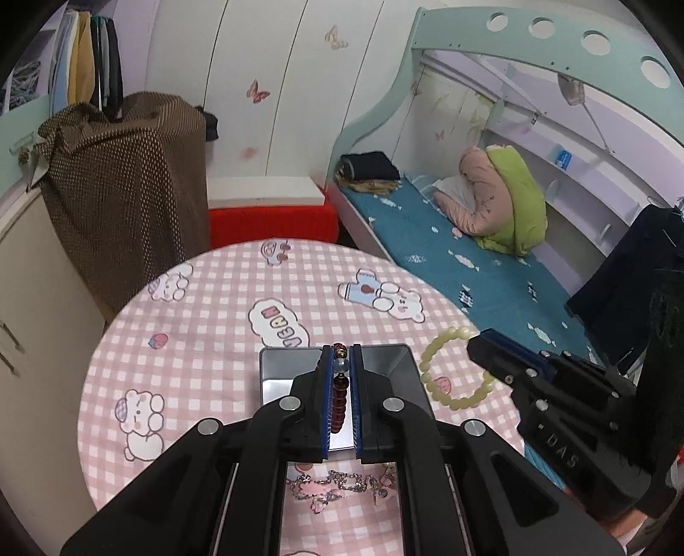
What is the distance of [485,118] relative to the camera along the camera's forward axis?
1.518 metres

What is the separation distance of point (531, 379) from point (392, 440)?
0.304 feet

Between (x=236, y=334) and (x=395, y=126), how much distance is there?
1626mm

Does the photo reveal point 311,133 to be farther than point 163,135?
Yes

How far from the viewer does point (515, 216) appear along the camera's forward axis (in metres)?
1.171

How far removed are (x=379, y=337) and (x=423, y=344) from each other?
65 mm

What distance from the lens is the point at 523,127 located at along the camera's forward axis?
1306 mm

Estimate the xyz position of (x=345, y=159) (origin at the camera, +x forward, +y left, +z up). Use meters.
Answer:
(1.351, -0.009, 0.705)

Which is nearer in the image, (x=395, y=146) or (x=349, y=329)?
(x=349, y=329)

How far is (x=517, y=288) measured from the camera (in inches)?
43.07

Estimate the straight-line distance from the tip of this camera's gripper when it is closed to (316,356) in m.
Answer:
0.115

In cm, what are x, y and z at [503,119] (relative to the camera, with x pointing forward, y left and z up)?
(144.2, -122.5, 128.3)

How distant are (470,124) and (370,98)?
33.13 inches

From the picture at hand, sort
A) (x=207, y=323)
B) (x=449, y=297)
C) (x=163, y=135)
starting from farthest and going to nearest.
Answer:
(x=449, y=297)
(x=163, y=135)
(x=207, y=323)

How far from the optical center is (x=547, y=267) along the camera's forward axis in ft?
4.531

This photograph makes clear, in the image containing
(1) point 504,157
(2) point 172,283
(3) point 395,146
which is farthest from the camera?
(3) point 395,146

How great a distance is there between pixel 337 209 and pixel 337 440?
1.405 meters

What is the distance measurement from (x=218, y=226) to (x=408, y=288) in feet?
3.445

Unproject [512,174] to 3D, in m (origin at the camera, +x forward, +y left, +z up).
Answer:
(1.156, -0.942, 0.627)

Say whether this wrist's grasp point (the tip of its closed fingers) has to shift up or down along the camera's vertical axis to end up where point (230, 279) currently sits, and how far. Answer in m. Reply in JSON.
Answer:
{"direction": "up", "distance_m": 0.046}

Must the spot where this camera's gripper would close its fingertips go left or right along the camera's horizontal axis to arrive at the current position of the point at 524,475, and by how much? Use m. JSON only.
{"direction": "right", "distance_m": 0.046}

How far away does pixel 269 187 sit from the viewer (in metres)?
1.310

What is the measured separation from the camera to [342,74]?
3.625ft

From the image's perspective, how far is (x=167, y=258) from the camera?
2.300 ft

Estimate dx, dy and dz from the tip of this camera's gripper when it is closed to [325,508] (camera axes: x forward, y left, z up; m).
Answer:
(0.048, 0.017, -0.167)

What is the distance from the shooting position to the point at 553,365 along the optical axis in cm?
12.5

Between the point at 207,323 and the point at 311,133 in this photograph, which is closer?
the point at 207,323
